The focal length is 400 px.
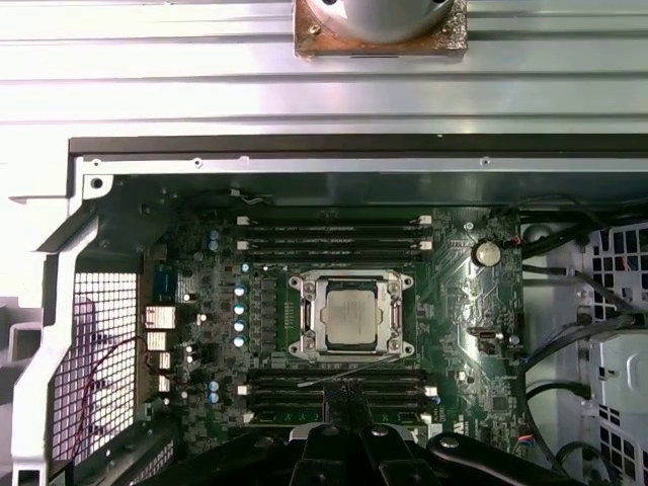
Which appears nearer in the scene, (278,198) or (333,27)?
(278,198)

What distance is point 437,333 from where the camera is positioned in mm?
331

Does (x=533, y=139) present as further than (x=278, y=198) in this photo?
No

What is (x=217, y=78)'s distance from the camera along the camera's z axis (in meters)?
0.372

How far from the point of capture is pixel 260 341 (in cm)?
33.0

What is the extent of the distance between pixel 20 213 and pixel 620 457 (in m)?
0.432

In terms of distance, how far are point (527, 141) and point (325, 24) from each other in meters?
0.248

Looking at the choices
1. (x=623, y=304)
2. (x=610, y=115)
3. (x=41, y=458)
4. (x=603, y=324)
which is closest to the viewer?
(x=41, y=458)

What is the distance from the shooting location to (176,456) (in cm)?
31.9

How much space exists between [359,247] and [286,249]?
62 millimetres

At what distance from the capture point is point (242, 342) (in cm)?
32.5

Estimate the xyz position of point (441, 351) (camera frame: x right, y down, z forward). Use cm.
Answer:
(9.9, 8.6, 33.0)

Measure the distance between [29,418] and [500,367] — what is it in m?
0.318

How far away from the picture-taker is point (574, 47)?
36.3 centimetres

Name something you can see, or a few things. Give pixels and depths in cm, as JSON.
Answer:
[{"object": "thin metal lever", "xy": [349, 374], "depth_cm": 32.6}, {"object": "silvery cpu cover", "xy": [304, 316], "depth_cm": 33.1}]

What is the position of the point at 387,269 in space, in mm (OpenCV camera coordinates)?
(54, 19, 333)

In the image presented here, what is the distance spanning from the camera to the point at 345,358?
1.079 ft

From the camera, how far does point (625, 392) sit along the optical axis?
0.246 m
